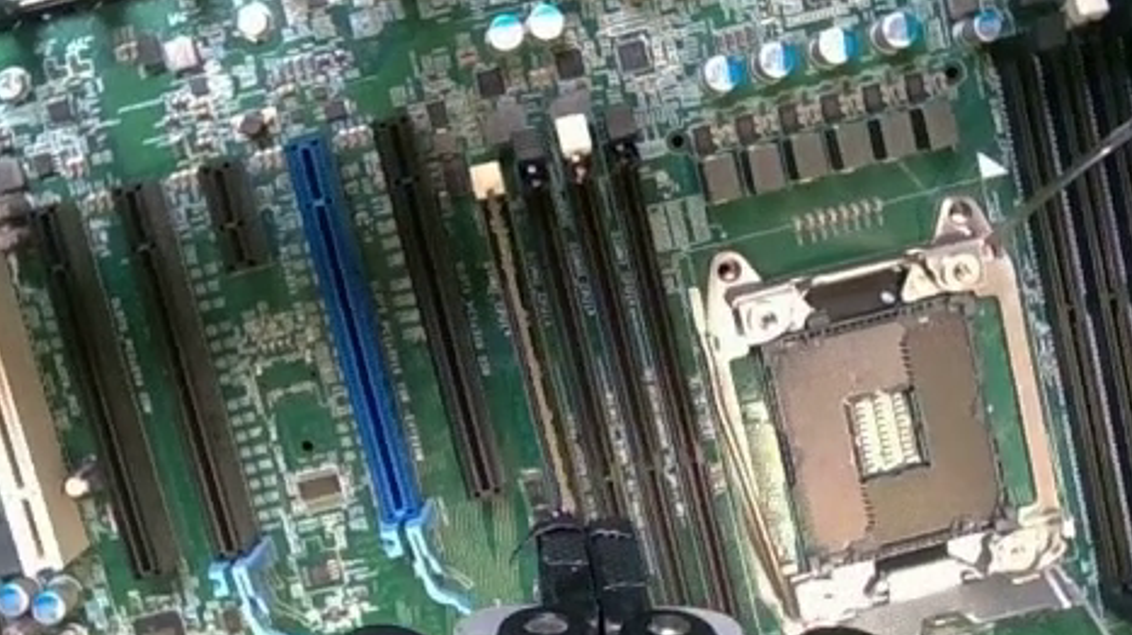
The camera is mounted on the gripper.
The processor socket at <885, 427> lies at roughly 22.7cm from the camera.
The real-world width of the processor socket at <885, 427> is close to 7.7cm.
